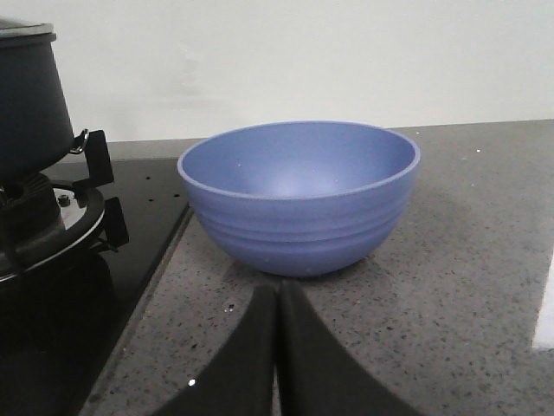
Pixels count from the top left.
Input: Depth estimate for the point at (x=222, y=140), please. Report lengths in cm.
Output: Around 31.8 cm.
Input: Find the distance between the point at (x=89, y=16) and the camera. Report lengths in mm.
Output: 522 mm, roughly.
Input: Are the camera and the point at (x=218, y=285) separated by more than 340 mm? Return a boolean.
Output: False
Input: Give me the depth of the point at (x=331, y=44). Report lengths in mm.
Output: About 547 mm from the camera.
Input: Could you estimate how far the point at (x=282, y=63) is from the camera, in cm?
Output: Close to 55.3 cm.
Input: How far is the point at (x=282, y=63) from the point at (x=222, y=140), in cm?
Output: It comes to 27.4 cm.
